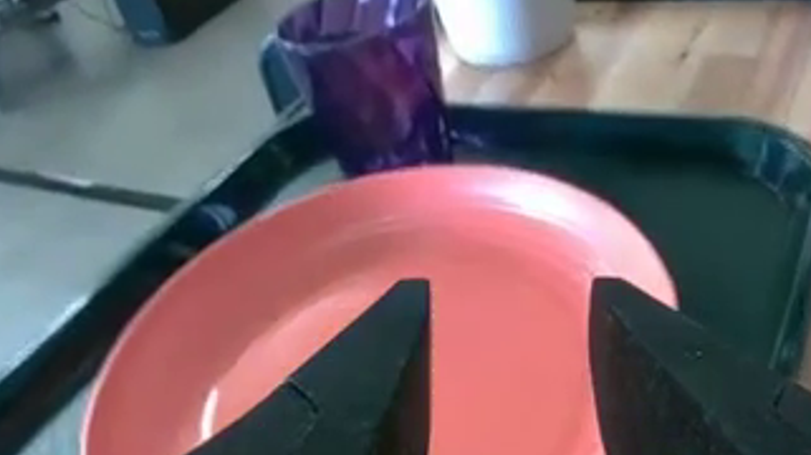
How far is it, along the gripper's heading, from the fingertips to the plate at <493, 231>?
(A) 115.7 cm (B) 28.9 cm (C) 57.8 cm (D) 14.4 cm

(B) 28.9 cm

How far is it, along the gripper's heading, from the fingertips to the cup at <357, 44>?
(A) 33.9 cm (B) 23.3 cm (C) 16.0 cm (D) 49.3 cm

(A) 33.9 cm

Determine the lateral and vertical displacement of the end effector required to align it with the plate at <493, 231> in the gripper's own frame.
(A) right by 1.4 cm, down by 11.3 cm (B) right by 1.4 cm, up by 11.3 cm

(A) right by 1.4 cm, down by 11.3 cm

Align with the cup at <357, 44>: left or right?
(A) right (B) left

(B) left

